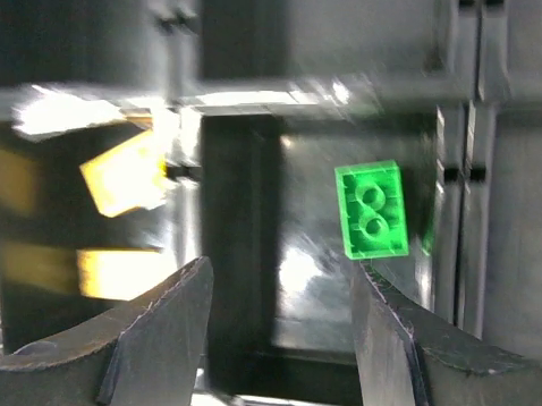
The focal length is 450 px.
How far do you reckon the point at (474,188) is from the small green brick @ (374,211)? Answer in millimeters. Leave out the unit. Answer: 69
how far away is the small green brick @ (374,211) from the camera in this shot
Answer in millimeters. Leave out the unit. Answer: 229
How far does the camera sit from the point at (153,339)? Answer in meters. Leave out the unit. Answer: 0.09
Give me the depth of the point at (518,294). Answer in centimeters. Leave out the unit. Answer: 23
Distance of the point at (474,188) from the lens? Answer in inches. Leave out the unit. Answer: 7
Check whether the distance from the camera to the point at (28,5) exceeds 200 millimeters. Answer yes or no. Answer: yes
